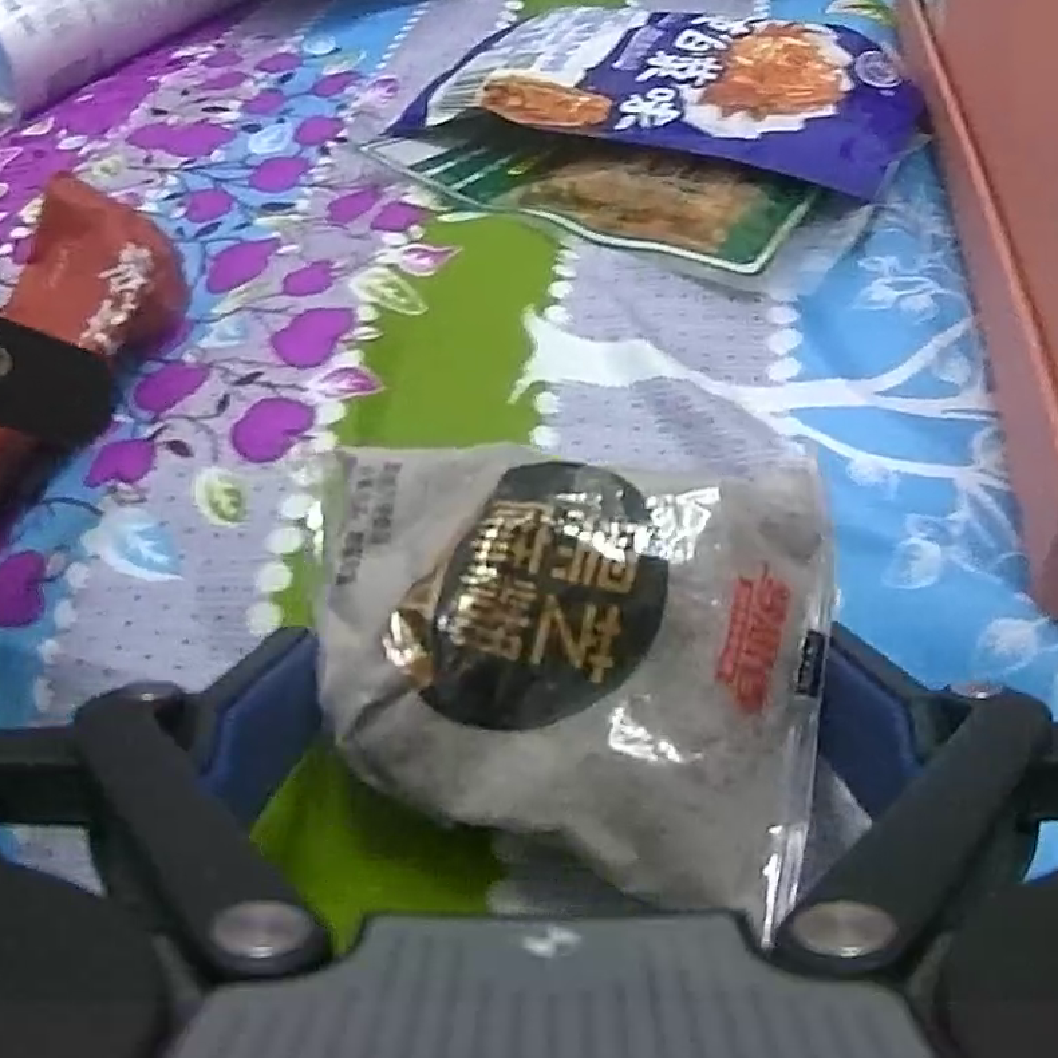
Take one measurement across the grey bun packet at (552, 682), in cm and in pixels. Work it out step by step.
Actual size ≈ 6.6 cm
Endpoints: (319, 669), (817, 698)
Size in pixels = √((817 − 319)² + (698 − 669)²) = 499 px
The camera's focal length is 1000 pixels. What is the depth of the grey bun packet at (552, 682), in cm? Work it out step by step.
Depth = focal length × actual size ÷ size in pixels = 1000 × 6.6 ÷ 499 = 13.2 cm
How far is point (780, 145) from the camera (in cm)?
27.5
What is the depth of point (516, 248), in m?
0.27
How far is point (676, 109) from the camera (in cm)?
29.6
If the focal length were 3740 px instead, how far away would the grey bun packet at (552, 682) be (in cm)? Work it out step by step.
Depth = focal length × actual size ÷ size in pixels = 3740 × 6.6 ÷ 499 = 49.5 cm
